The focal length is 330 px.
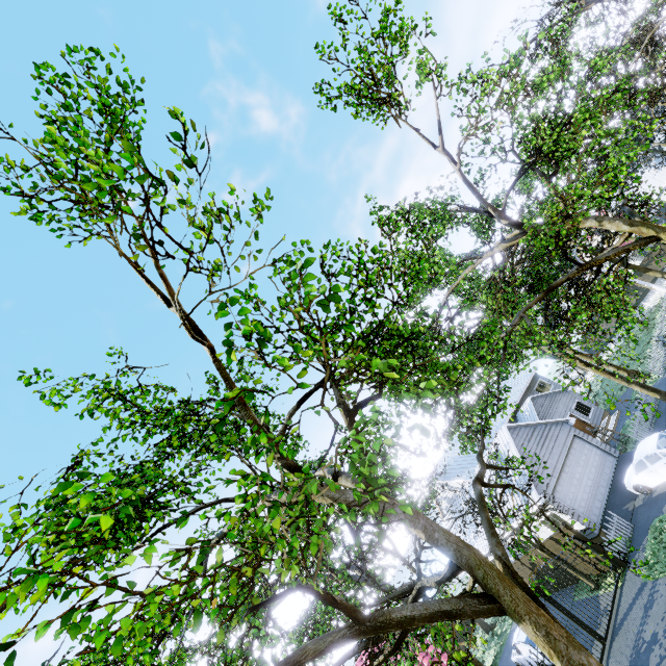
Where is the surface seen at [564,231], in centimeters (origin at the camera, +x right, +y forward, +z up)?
(603, 867, 264)

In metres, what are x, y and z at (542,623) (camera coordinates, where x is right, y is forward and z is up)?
(2.81, 4.46, -3.89)

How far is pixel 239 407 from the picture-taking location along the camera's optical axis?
23.2 ft

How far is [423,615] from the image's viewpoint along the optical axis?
495cm

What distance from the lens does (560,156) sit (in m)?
12.4

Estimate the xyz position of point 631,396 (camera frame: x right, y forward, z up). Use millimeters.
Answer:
(23096, 25797, -4958)

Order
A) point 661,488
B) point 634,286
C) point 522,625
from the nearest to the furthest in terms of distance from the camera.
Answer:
point 522,625, point 661,488, point 634,286

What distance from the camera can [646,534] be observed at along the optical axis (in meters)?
14.8

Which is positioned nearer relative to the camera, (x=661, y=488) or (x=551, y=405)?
(x=661, y=488)

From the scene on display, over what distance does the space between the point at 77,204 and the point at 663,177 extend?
80878mm

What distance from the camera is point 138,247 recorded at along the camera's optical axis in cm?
378

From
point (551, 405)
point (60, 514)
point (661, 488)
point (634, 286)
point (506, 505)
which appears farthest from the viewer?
point (634, 286)

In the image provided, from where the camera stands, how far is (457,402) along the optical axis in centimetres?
1105

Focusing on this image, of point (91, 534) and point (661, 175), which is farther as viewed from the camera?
point (661, 175)

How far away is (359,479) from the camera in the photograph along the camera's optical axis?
3.67 metres

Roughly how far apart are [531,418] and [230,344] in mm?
32368

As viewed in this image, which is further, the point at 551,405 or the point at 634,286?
the point at 634,286

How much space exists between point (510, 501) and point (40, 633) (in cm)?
2480

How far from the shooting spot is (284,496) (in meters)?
7.38

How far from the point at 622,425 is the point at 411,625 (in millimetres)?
27748

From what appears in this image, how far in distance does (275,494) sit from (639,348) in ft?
124

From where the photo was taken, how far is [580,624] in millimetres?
13594

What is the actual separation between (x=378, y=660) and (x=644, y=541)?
16404 mm
